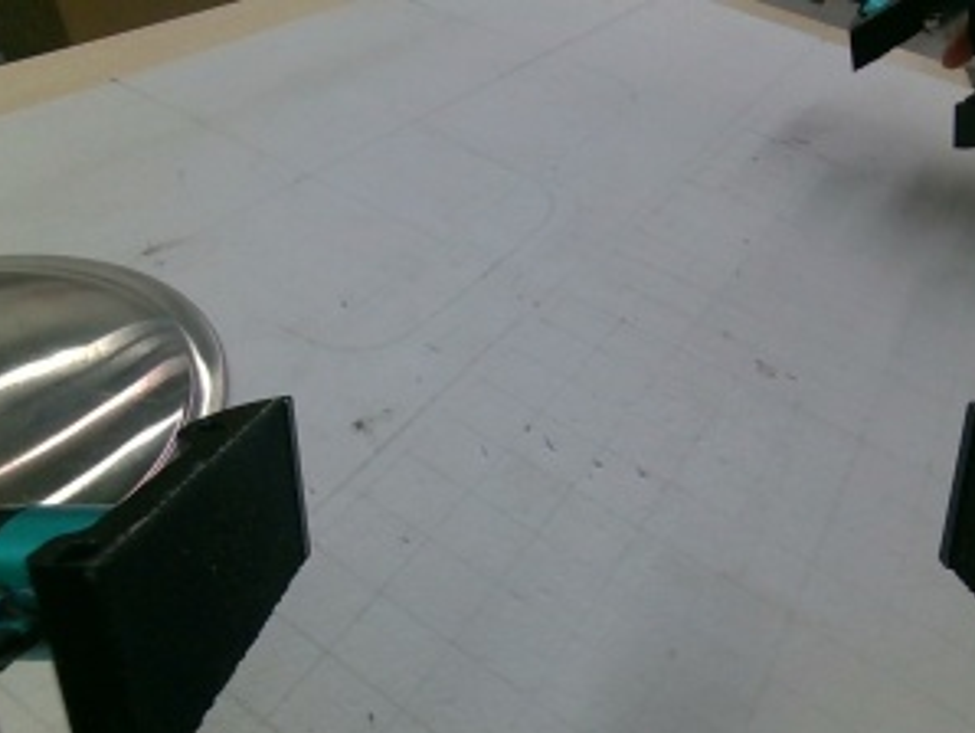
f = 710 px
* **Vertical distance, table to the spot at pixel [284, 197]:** 0.000 meters
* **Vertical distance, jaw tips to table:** 0.087 meters
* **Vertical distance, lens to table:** 0.172 meters
